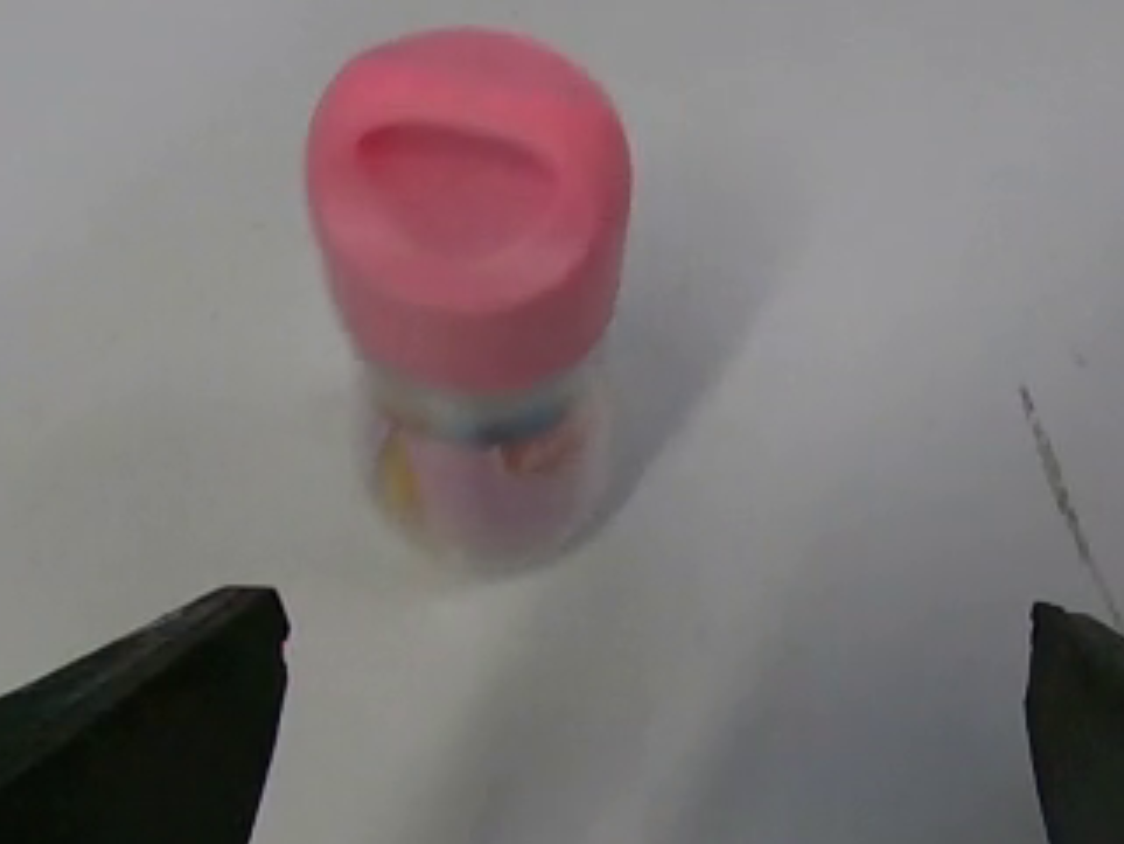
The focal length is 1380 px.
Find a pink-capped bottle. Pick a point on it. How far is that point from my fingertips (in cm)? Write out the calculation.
Where the fingertips would meet: pixel (644, 639), depth ≈ 14.9 cm
Pink-capped bottle: pixel (470, 155), depth ≈ 16.9 cm
Ahead = object depth − fingertip depth = 16.9 − 14.9 = 2.0 cm
Right of the fingertips ≈ -2.2 cm
Down from the fingertips ≈ -5.7 cm
Straight-line distance = √(ahead² + right² + down²) = √(2.0² + (-2.2)² + (-5.7)²) = 6.4 cm
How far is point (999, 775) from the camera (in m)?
0.280
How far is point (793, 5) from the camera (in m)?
0.342
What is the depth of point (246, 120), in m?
0.311
